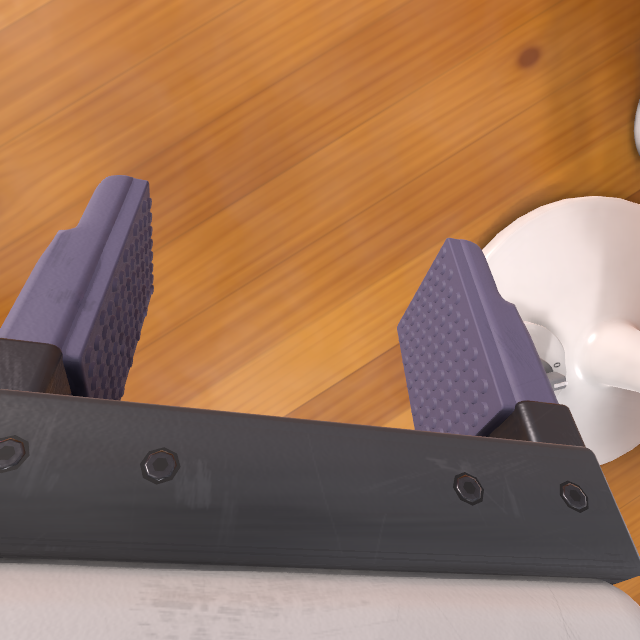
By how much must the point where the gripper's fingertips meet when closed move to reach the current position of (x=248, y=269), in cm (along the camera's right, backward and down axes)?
(-3.9, -17.7, -1.8)

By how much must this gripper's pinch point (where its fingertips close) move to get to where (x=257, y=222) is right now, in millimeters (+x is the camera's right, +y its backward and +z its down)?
(-33, -172, -47)

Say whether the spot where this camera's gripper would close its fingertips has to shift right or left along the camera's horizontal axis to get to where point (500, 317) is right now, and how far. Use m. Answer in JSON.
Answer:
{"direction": "right", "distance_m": 0.048}

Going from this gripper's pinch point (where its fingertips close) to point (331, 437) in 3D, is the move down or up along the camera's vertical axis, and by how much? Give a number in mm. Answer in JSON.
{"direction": "down", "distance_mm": 32}

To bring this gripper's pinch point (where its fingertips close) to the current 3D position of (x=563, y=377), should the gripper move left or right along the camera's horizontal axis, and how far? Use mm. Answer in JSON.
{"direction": "right", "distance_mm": 158}

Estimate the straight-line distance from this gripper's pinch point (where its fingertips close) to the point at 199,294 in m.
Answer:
0.188

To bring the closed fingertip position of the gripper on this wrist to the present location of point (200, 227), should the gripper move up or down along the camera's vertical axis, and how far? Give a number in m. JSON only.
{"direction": "up", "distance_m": 0.043}

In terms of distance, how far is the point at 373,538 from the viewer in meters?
0.060

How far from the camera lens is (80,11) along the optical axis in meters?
0.263

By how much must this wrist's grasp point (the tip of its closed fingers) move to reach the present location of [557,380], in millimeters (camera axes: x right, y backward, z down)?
(154, -160, 53)

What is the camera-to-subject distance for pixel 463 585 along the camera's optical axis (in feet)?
0.198

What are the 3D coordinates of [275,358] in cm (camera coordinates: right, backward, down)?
(-3.1, -32.2, 2.6)

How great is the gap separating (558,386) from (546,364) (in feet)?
0.053

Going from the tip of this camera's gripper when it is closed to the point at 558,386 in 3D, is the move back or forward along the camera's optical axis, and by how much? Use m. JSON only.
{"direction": "forward", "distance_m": 0.159}

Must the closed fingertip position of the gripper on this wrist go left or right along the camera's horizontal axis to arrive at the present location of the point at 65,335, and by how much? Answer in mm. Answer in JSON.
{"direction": "left", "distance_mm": 34}

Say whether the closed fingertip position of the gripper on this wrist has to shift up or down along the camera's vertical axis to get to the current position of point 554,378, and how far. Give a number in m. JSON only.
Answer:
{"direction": "down", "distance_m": 0.051}

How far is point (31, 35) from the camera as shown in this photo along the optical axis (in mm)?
261

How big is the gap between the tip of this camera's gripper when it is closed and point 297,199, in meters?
0.184
